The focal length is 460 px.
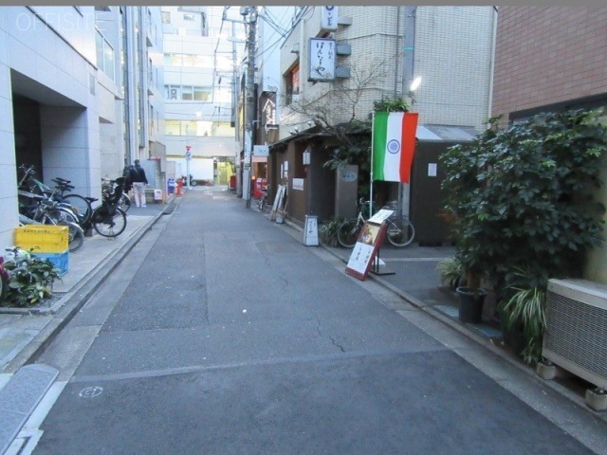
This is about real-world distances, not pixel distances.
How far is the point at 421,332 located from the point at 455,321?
0.58 metres

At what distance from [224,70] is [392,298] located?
46970 mm

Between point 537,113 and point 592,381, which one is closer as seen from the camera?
point 592,381

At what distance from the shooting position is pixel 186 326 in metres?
5.79

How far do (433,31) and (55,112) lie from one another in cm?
1036

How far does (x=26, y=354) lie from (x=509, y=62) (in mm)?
7265

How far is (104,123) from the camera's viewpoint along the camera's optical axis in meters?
19.8

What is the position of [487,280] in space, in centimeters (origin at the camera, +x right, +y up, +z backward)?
(226, -65, -567)

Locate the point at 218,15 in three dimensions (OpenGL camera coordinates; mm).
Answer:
(-10508, 26241, -56938)

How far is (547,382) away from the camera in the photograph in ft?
14.2

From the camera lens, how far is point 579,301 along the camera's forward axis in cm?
402

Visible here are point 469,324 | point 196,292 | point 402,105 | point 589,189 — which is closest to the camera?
point 589,189

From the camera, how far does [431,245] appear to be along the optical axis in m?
12.2

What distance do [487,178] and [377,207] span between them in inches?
293

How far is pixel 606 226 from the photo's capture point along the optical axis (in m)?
4.37

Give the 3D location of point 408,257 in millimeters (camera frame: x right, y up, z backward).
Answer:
(2417, -689, -10609)

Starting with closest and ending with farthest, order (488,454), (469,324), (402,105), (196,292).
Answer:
1. (488,454)
2. (469,324)
3. (196,292)
4. (402,105)

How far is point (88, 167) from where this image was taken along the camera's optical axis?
39.3 ft

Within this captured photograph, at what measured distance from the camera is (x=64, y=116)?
11.6m

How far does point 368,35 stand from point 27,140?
9.55 metres

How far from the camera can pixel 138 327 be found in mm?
5758

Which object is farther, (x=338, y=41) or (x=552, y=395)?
(x=338, y=41)

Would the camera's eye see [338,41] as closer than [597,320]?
No
